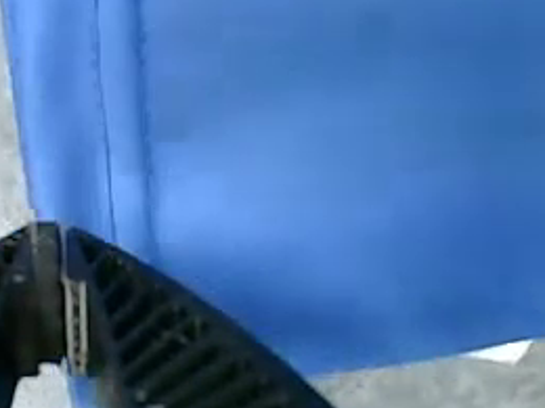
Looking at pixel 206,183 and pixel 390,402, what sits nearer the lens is pixel 206,183.
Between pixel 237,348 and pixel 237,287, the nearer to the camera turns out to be pixel 237,348.
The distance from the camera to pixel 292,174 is 15.8 cm.
